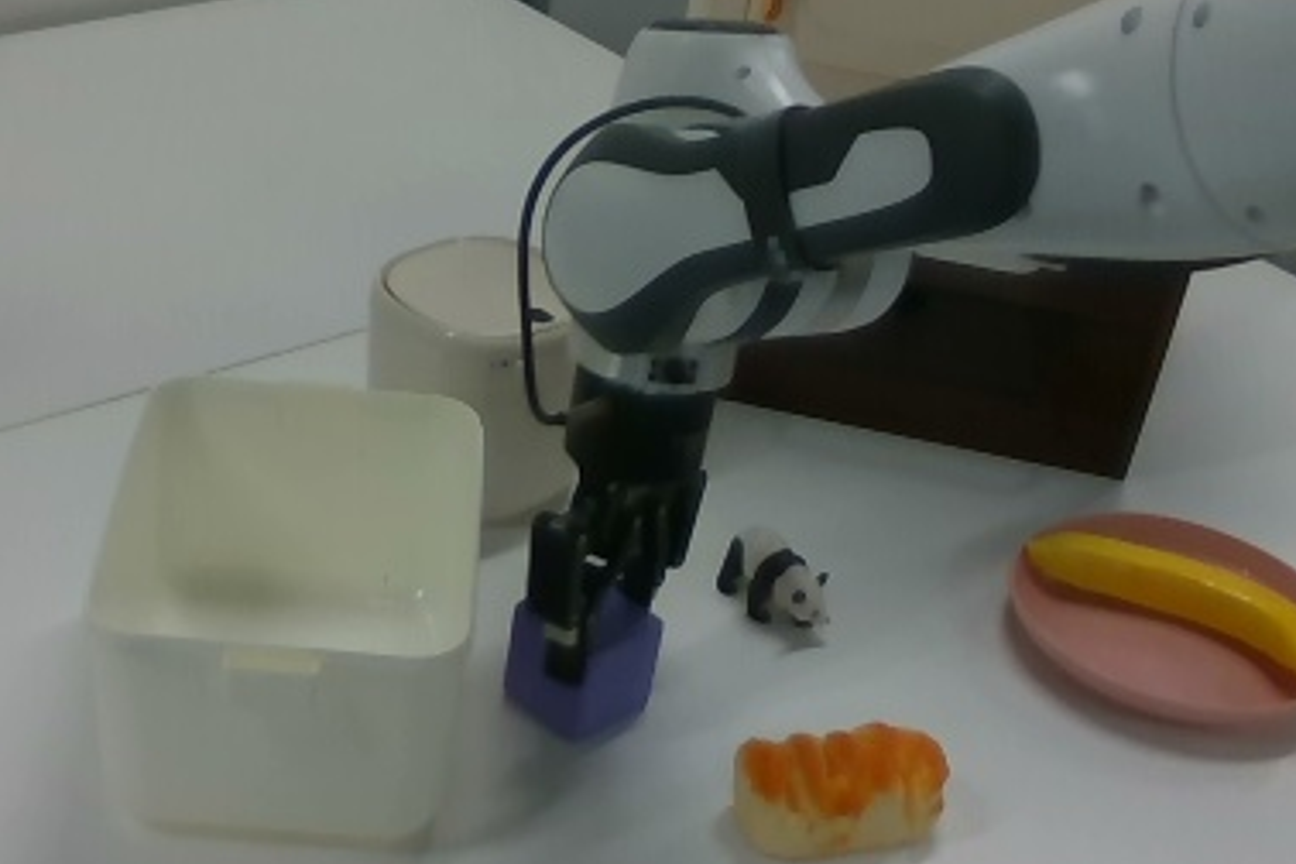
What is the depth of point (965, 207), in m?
0.766
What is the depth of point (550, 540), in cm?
105.8
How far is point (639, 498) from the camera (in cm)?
109.5
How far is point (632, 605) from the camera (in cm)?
116.3
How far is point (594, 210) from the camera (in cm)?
88.9
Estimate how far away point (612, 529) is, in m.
1.082
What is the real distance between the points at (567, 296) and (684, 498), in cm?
26.1
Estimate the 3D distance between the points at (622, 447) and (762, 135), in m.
0.261
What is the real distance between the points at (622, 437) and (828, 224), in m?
0.267
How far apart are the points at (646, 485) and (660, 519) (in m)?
0.049
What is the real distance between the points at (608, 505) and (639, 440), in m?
0.040
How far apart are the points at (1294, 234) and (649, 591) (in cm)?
48.9
